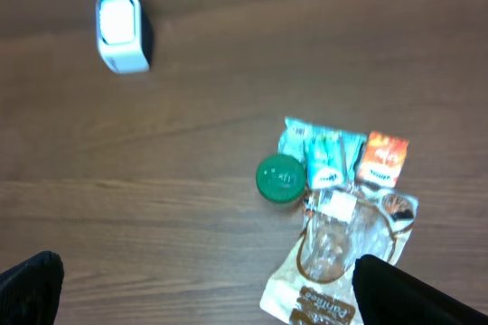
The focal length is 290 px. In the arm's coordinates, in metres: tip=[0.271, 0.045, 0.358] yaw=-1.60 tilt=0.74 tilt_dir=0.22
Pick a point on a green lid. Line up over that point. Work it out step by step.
Green lid: pixel (280, 177)
Going straight down, the gripper lands at: (268, 252)
Gap right in the image ≈ 0.024 m
Gap up in the image ≈ 0.096 m
Image right, in the arm's axes = (cos(yaw), sin(yaw)) = (cos(-1.60), sin(-1.60)) = (-0.029, -1.000)
Image up, in the arm's axes = (-sin(yaw), cos(yaw)) = (1.000, -0.029)
Move = gap right · image right + gap up · image up = 0.024 · (-0.029, -1.000) + 0.096 · (1.000, -0.029) = (0.095, -0.027) m
Target = tip + move = (0.271, 0.045) + (0.095, -0.027) = (0.366, 0.018) m
Length of the move = √(0.095² + (-0.027)²) = 0.099 m
Already lined up (within 0.02 m)? 0.099 ≥ 0.02, so no
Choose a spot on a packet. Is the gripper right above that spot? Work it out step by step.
Packet: pixel (360, 218)
Going straight down, the gripper lands at: (268, 252)
Gap right in the image ≈ 0.130 m
Gap up in the image ≈ 0.046 m
Image right, in the arm's axes = (cos(yaw), sin(yaw)) = (cos(-1.60), sin(-1.60)) = (-0.029, -1.000)
Image up, in the arm's axes = (-sin(yaw), cos(yaw)) = (1.000, -0.029)
Move = gap right · image right + gap up · image up = 0.130 · (-0.029, -1.000) + 0.046 · (1.000, -0.029) = (0.042, -0.131) m
Target = tip + move = (0.271, 0.045) + (0.042, -0.131) = (0.313, -0.086) m
Length of the move = √(0.042² + (-0.131)²) = 0.138 m
Lined up (within 0.02 m)? 0.138 ≥ 0.02, so no
